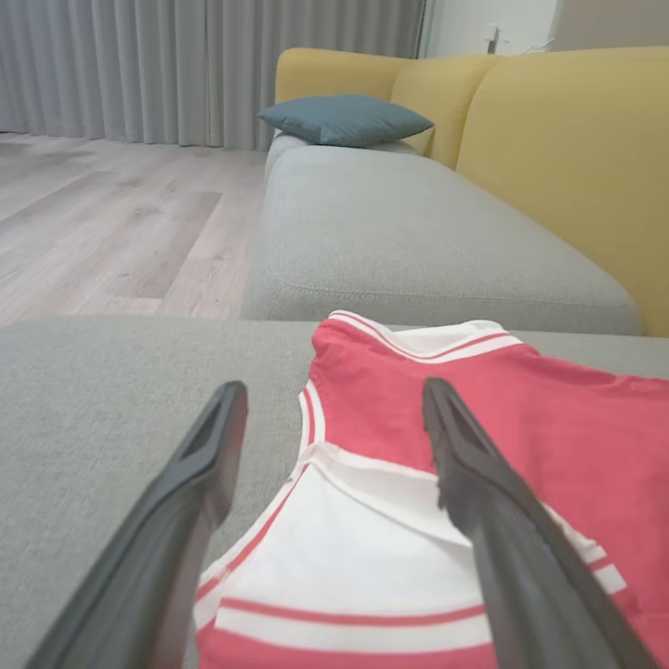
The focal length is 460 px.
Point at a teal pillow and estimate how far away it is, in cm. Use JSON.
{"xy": [347, 118], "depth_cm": 153.2}
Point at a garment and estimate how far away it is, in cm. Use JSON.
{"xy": [666, 503], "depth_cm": 23.6}
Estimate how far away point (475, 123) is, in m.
1.38
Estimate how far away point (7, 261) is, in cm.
134.6
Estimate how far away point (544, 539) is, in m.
0.07
